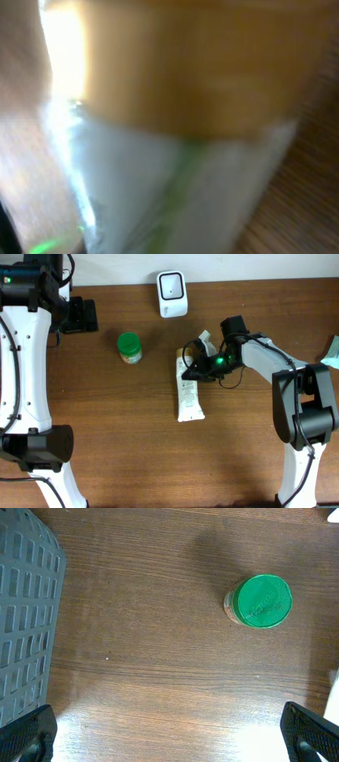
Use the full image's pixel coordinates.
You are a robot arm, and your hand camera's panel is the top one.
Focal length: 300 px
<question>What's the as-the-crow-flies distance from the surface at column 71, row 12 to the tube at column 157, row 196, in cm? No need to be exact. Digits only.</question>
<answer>13</answer>
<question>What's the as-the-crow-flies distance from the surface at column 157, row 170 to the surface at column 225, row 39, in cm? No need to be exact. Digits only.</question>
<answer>6</answer>
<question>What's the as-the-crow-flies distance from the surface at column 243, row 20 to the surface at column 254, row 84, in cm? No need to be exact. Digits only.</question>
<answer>2</answer>
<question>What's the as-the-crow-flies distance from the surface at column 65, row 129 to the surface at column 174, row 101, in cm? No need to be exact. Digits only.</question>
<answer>14</answer>
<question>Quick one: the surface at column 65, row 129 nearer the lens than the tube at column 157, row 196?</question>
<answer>no</answer>
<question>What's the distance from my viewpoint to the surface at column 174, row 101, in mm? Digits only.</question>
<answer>129</answer>
